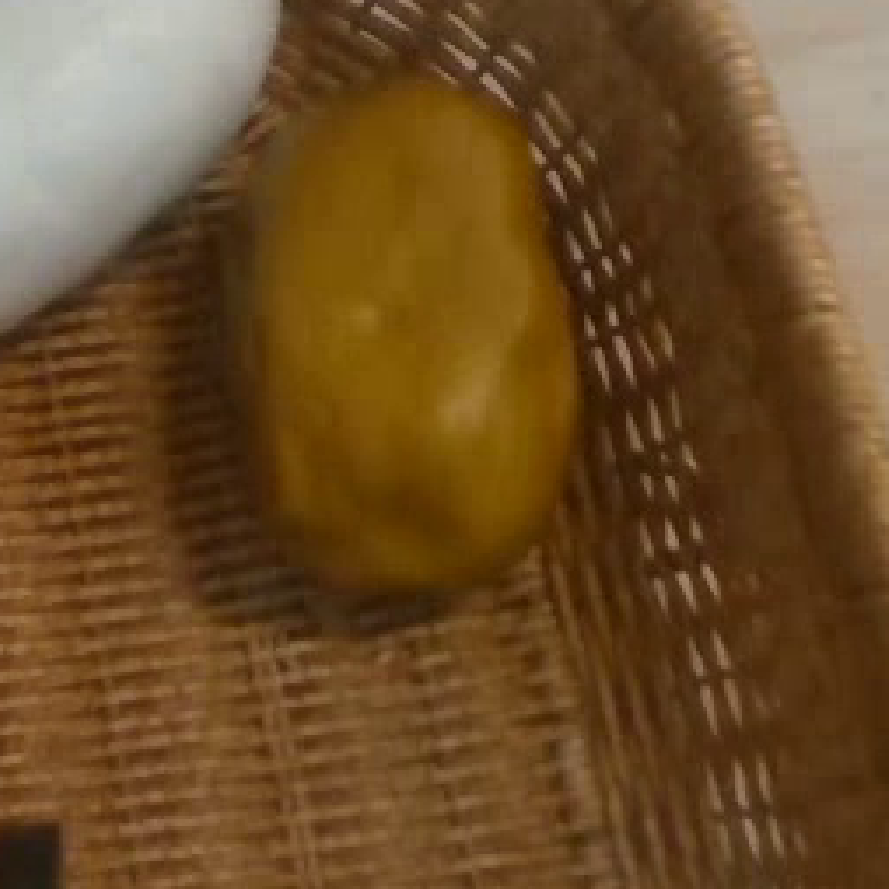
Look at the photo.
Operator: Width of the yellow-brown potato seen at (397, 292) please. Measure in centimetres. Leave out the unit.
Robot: 5.7
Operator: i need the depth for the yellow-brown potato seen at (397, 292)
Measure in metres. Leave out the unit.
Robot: 0.350
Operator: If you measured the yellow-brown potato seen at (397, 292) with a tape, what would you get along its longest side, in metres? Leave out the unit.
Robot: 0.087
